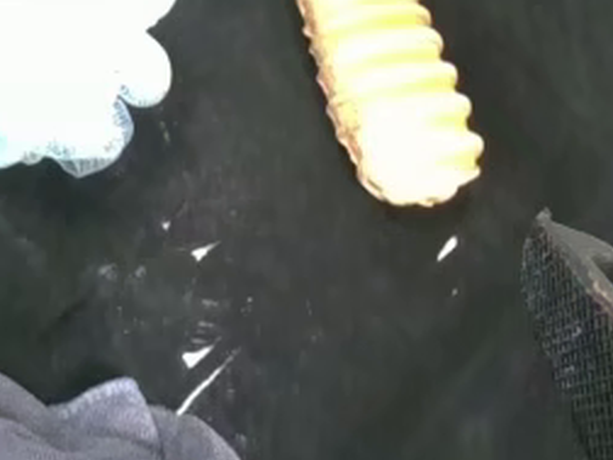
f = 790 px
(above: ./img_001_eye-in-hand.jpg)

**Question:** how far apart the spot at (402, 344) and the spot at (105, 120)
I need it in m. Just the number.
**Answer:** 0.167

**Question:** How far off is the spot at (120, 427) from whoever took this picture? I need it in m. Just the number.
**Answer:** 0.253

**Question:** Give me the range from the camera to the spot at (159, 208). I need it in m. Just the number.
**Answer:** 0.325

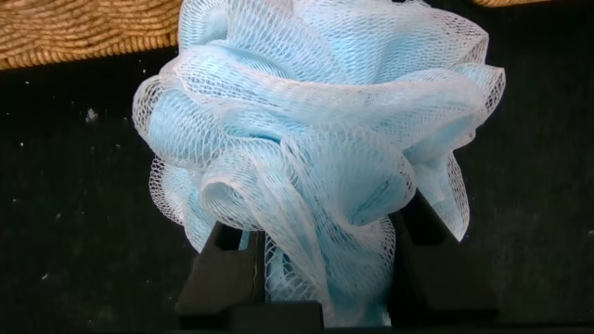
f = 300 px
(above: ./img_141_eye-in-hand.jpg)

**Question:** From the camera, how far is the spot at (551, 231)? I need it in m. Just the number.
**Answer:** 0.178

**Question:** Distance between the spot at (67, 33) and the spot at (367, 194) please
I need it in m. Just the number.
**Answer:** 0.124

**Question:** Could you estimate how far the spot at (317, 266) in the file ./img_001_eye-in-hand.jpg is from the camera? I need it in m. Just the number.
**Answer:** 0.353

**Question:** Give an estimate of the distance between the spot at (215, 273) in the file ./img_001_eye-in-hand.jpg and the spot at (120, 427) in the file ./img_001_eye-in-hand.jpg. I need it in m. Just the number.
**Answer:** 0.089

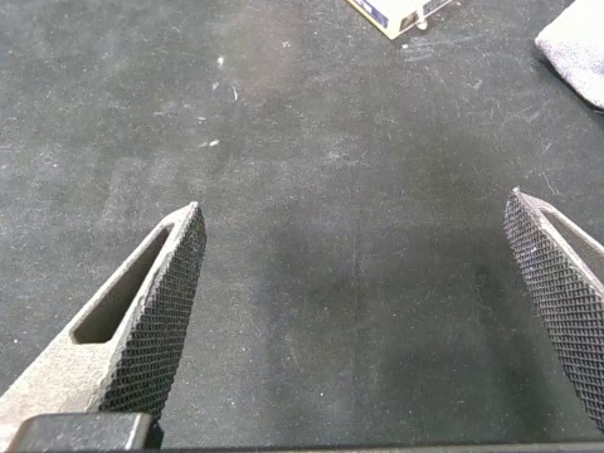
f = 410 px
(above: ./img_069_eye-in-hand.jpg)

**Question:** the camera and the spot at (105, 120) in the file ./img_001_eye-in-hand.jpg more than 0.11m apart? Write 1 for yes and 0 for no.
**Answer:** 1

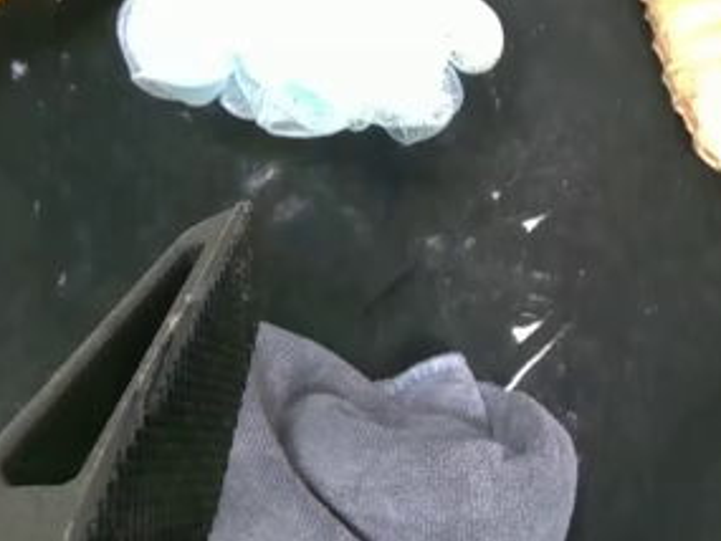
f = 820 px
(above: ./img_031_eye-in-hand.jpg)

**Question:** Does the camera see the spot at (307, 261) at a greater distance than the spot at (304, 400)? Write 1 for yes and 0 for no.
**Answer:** 1

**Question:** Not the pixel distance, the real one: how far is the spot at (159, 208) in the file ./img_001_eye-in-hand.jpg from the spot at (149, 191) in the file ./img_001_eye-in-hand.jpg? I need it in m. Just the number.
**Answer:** 0.008

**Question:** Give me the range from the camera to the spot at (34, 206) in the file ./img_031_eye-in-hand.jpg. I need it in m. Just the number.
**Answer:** 0.288

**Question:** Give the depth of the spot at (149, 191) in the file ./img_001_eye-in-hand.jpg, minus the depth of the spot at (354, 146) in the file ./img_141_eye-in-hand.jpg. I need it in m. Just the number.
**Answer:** 0.252

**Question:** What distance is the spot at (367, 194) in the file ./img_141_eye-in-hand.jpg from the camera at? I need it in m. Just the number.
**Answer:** 0.077

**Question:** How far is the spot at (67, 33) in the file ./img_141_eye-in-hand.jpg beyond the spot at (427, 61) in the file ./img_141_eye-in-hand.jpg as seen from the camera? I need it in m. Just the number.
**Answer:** 0.025

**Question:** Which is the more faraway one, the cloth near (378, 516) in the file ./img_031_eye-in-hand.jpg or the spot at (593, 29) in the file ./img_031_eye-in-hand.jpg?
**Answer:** spot at (593, 29) in the file ./img_031_eye-in-hand.jpg

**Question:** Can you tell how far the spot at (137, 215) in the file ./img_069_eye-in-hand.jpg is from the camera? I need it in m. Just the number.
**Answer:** 0.205

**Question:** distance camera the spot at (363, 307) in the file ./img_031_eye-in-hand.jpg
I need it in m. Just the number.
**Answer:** 0.297

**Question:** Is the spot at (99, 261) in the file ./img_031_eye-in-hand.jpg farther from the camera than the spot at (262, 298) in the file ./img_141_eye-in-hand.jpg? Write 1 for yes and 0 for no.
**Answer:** 1

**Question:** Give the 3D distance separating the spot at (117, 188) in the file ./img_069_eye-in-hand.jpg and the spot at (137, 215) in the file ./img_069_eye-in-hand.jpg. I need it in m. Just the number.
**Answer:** 0.021

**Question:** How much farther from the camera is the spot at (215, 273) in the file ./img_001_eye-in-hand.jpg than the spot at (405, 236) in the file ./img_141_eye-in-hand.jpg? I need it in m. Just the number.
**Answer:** 0.248

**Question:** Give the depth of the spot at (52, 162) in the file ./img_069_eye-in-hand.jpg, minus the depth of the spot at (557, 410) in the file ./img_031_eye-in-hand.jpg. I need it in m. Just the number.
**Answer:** -0.079

